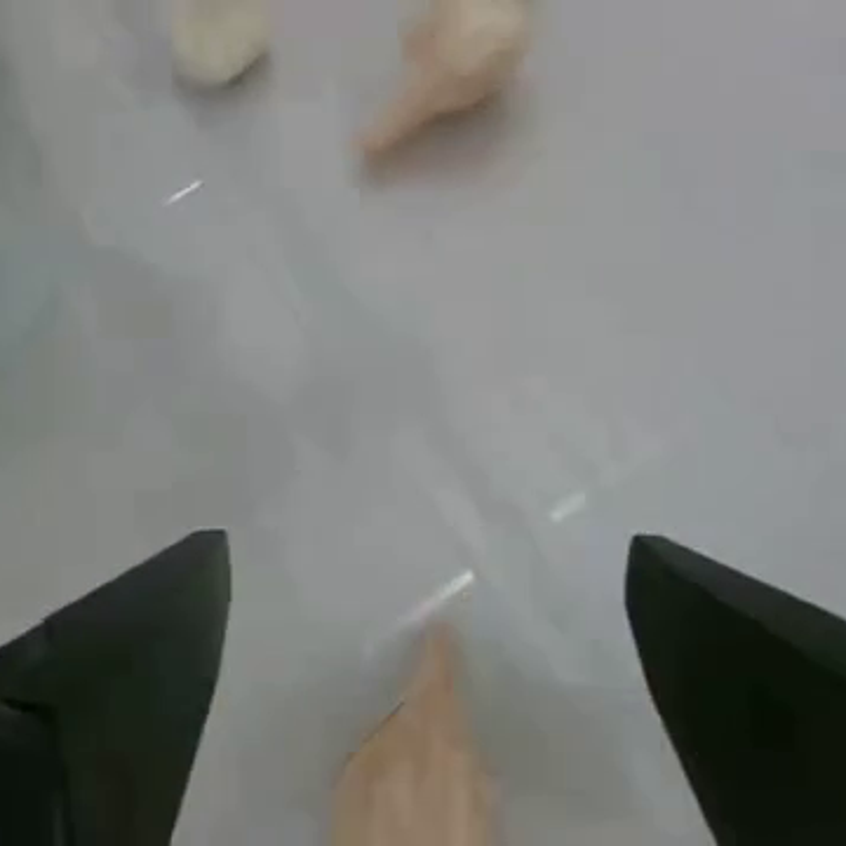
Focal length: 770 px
what in-plane offset gets the end effector aligned with the garlic bulb @ x=210, y=55 in the wrist cam view
I need it in mm. No need to be exact.
Left 67 mm, up 85 mm
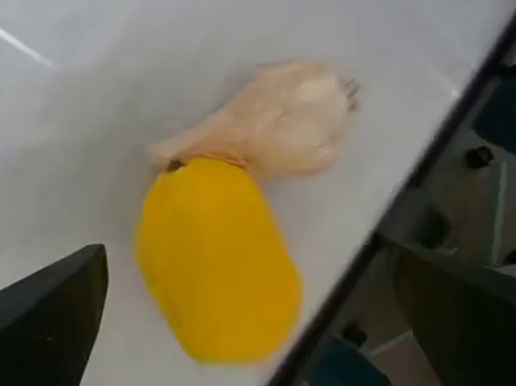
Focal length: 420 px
what in-plane offset gets the end effector aligned with the yellow lemon in the wrist cam view
I need it in mm. No need to be exact.
Left 7 mm, down 13 mm
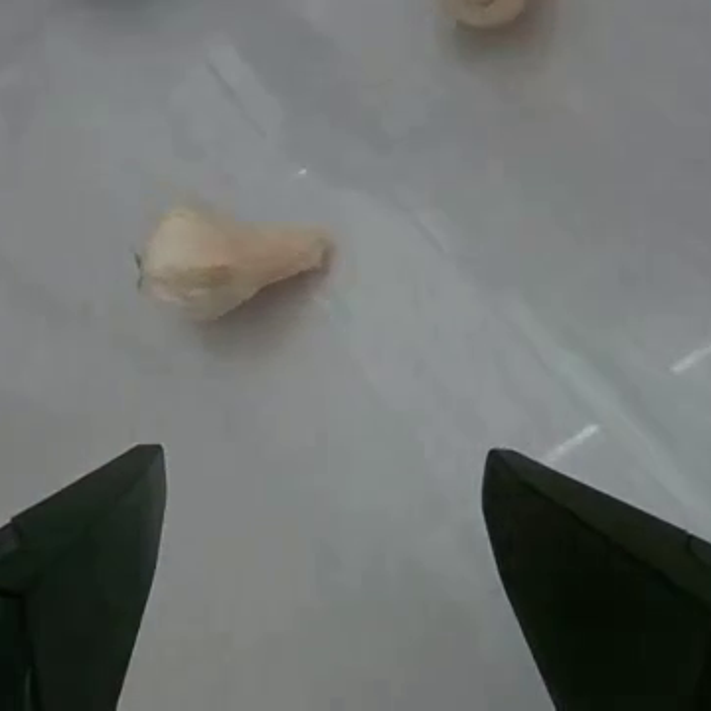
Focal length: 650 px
what in-plane offset gets the end effector aligned with the garlic bulb @ x=212, y=257 in the wrist cam view
I need it in mm. No need to be exact.
Left 31 mm, up 12 mm
